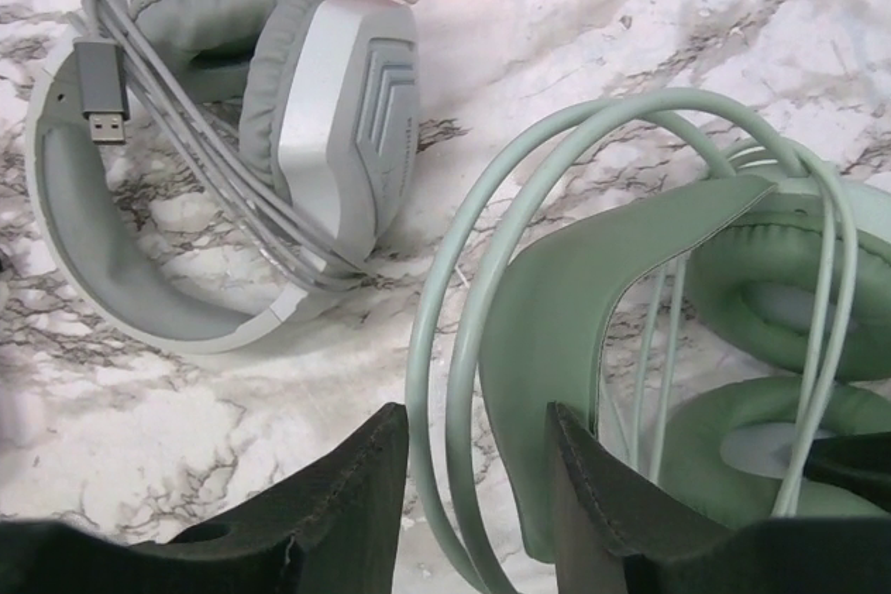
Q: To measure how far the mint-green headset located at 767,233 is from the gripper, holding the tape's zero end at the gripper, which way would the tape run as seen from the camera, right or left?
A: Right
Q: Suppose a tracker confused the two and placed the mint-green headset located at 767,233 at the USB plug located at 95,51's location. In the image, is its error toward the right or left?
A: Left
Q: If the camera were rotated 180 degrees about its viewing axis, would the USB plug located at 95,51 appear to the right of the gripper?
A: Yes
